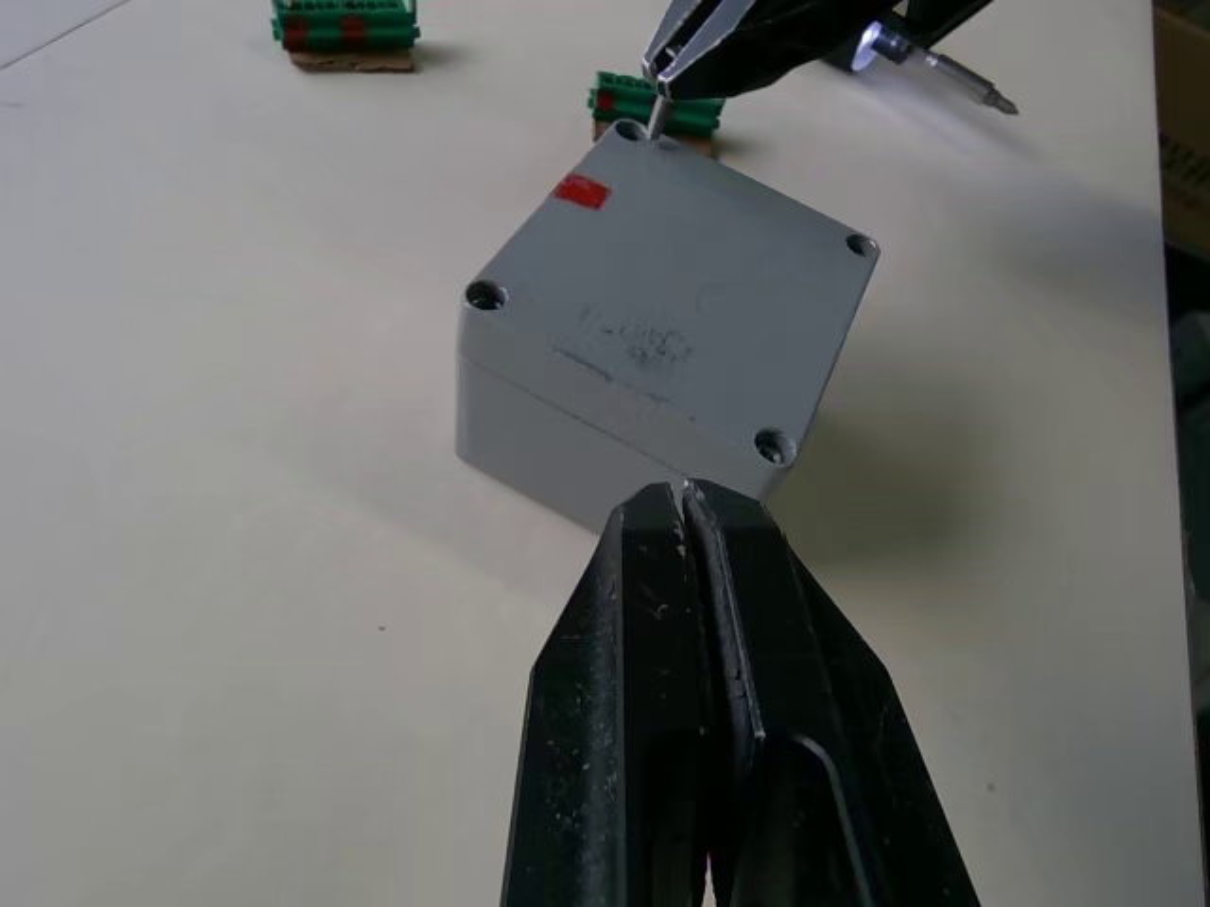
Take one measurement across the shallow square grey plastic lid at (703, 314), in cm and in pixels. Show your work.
True span: about 7.1 cm
Edges: (520, 229), (828, 372)
Span in pixels = sqrt((828 - 520)^2 + (372 - 229)^2) = 340 px
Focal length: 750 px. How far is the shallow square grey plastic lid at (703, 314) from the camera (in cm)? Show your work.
Distance = focal length * true span / span in pixels = 750 * 7.1 / 340 = 15.7 cm
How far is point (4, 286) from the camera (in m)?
0.189
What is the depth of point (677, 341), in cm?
15.0
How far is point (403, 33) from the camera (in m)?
0.260
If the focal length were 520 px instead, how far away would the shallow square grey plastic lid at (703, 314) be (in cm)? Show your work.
Distance = focal length * true span / span in pixels = 520 * 7.1 / 340 = 10.9 cm
